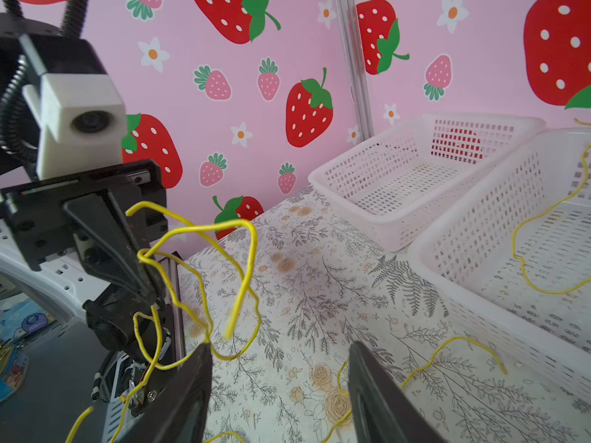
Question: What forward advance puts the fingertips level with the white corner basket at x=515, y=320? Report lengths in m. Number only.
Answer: 0.082

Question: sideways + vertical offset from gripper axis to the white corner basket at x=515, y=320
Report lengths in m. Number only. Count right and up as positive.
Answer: 0.195, -0.077

